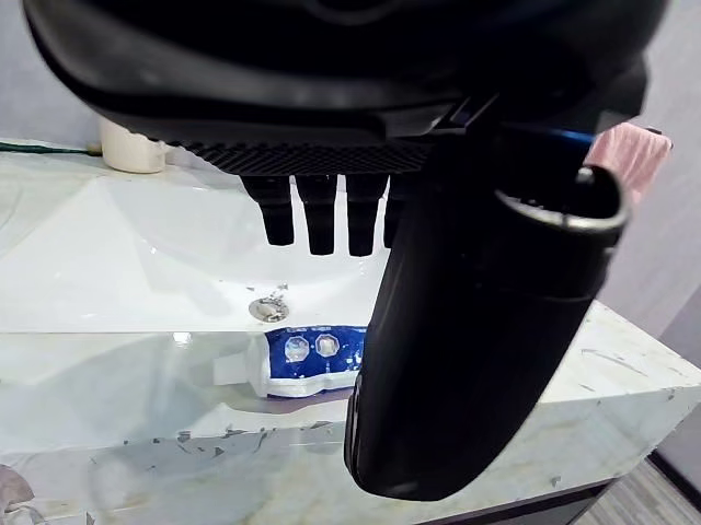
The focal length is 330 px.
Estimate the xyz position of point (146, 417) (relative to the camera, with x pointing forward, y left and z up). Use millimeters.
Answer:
(170, 112, -73)

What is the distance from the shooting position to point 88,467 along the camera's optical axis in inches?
5.85

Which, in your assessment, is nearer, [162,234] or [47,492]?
[47,492]

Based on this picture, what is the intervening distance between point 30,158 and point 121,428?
442mm

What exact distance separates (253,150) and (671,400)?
0.435m

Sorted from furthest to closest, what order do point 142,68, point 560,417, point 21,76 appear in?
point 21,76
point 560,417
point 142,68

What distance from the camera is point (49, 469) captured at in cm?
14.2

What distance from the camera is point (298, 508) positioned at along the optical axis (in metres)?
0.213

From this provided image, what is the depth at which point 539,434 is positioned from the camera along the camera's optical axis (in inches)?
10.59

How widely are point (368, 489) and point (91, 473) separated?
0.148m

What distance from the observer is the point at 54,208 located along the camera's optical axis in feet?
1.064

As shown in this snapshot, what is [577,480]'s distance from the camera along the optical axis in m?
0.361

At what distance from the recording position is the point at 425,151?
0.214ft

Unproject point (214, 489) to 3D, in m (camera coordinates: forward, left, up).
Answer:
(0.176, 0.080, -0.114)

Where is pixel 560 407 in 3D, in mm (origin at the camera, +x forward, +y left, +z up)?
(263, -152, -106)

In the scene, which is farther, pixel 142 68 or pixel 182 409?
pixel 182 409

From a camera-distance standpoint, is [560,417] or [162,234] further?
[162,234]

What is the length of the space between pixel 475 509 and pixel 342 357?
233 millimetres

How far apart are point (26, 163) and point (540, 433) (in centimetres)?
61.5

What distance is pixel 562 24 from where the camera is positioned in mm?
40

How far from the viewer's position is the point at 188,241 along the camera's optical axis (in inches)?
18.18

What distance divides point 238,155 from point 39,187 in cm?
43.2

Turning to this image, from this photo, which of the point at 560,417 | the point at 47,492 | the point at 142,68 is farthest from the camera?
the point at 560,417
